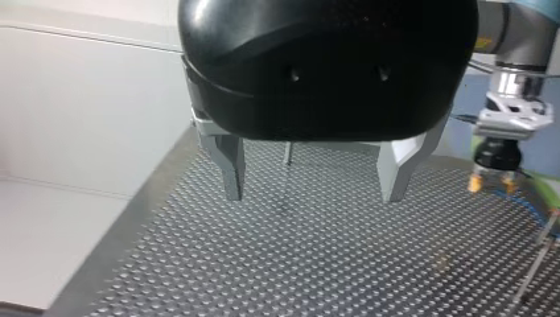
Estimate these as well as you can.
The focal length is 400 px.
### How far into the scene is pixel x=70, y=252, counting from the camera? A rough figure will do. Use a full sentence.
The camera sees pixel x=70, y=252 at a depth of 154 centimeters.

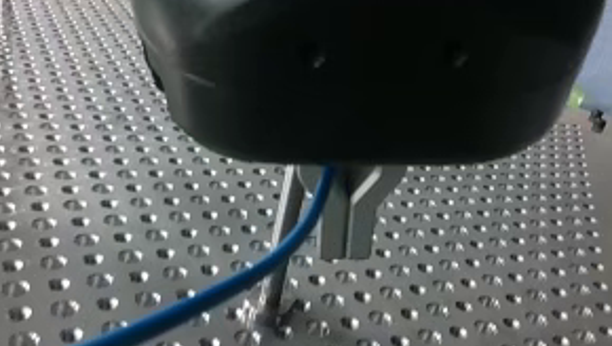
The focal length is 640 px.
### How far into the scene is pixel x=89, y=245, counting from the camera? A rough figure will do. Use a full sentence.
The camera sees pixel x=89, y=245 at a depth of 26 centimeters.

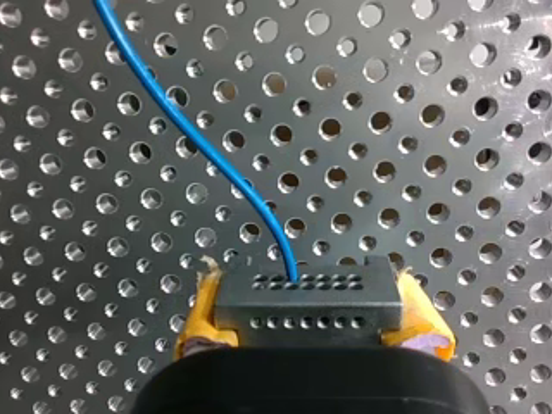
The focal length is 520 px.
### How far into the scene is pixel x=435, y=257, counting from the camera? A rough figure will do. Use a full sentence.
The camera sees pixel x=435, y=257 at a depth of 23 centimeters.

